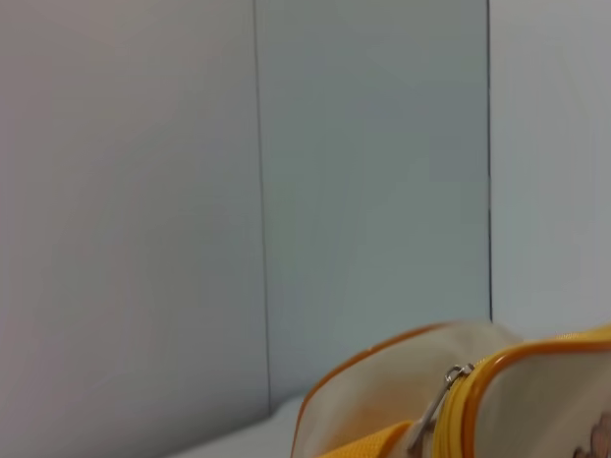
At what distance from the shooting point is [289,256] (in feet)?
1.91

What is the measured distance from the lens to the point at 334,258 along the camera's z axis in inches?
24.70

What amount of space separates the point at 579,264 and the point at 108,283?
1.917ft

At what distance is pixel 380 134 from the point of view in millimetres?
675

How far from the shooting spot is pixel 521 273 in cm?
81.5

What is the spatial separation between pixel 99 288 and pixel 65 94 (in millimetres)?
144

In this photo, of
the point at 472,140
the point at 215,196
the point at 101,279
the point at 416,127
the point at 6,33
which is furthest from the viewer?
the point at 472,140

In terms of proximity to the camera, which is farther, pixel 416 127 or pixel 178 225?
pixel 416 127

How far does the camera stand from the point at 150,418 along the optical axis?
0.48 meters

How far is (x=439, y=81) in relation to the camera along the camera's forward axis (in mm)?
752

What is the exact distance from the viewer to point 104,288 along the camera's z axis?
0.45 m

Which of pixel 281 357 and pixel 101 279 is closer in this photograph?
pixel 101 279

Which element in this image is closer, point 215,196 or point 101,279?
point 101,279

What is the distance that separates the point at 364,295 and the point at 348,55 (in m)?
0.26

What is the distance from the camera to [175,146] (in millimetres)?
493

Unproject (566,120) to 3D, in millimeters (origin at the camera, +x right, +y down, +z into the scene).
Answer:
(328, -137, 767)

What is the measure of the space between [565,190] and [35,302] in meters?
0.64

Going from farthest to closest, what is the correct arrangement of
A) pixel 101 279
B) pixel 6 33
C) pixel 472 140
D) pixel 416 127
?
1. pixel 472 140
2. pixel 416 127
3. pixel 101 279
4. pixel 6 33

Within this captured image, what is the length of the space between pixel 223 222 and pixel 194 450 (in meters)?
0.19

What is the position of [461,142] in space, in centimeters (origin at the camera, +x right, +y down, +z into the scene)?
(20.3, -11.4, 78.9)

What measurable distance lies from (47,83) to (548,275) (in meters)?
0.64

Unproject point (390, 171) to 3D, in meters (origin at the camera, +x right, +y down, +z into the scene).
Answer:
(0.098, -0.066, 0.689)

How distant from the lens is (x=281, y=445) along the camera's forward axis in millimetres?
477
